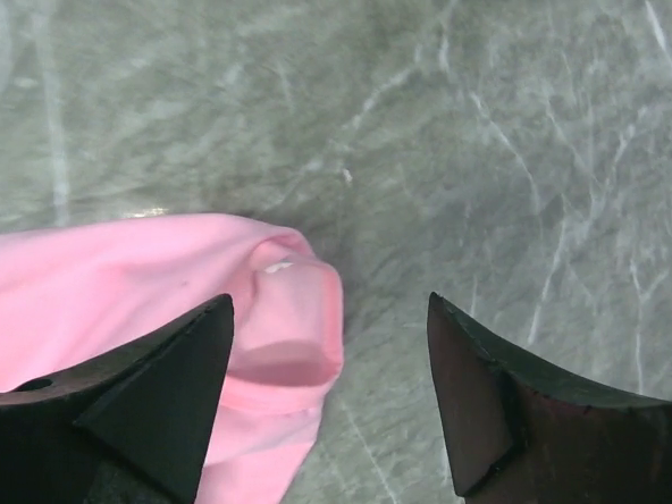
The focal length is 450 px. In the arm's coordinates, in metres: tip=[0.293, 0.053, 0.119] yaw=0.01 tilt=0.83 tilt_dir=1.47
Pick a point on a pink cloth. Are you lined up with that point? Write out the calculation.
Pink cloth: pixel (81, 291)
Spot straight below the gripper: (313, 275)
Gap right in the picture ≈ -0.116 m
Gap up in the picture ≈ -0.006 m
Picture right, in the arm's axes = (cos(yaw), sin(yaw)) = (cos(0.01), sin(0.01)) = (1.000, 0.010)
Picture up, in the arm's axes = (-sin(yaw), cos(yaw)) = (-0.010, 1.000)
Move = gap right · picture right + gap up · picture up = -0.116 · (1.000, 0.010) + (-0.006) · (-0.010, 1.000) = (-0.116, -0.007) m
Target = tip + move = (0.293, 0.053) + (-0.116, -0.007) = (0.177, 0.046) m
Length of the move = √((-0.116)² + (-0.007)²) = 0.116 m
Lined up (within 0.02 m)? 0.116 ≥ 0.02, so no
